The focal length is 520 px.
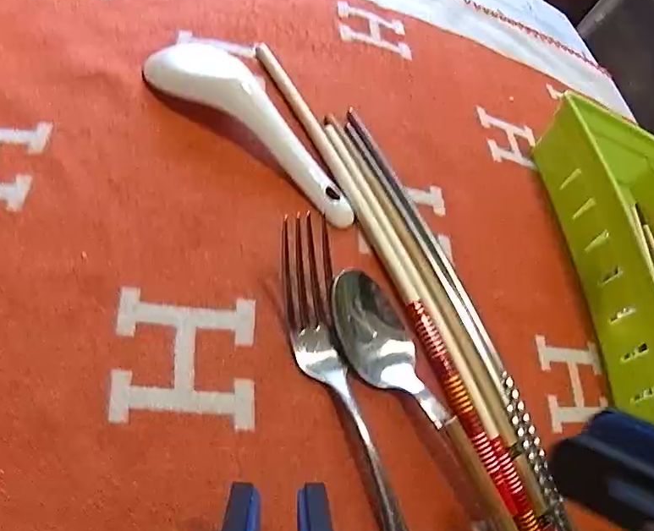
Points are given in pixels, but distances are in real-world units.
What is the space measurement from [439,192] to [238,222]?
103 millimetres

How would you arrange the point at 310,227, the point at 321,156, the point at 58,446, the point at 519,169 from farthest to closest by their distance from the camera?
the point at 519,169
the point at 321,156
the point at 310,227
the point at 58,446

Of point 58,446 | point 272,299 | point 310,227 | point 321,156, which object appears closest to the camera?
point 58,446

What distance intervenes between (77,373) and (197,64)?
0.136 metres

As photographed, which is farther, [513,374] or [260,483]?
[513,374]

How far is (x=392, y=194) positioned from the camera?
22.5 cm

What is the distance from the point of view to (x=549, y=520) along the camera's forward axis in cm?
17.2

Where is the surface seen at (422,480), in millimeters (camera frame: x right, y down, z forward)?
(34, 73, 167)

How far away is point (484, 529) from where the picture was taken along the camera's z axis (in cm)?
16.6

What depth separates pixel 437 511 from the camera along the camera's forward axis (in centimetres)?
16.3

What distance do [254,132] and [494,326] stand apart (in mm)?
128

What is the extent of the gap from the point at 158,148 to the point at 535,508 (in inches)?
7.99

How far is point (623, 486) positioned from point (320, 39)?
258 mm

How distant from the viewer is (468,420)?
181 mm

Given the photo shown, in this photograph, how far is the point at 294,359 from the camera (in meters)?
0.172

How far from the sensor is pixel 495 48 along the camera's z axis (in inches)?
14.25

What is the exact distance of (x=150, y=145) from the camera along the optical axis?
195mm

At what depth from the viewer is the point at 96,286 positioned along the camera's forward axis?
0.520ft

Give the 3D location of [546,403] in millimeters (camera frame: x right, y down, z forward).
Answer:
(96, 56, 206)

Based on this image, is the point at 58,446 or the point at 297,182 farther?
the point at 297,182

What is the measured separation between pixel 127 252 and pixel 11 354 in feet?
0.173

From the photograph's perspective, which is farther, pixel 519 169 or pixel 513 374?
pixel 519 169

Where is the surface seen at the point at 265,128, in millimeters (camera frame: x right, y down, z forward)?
(-24, -56, 205)
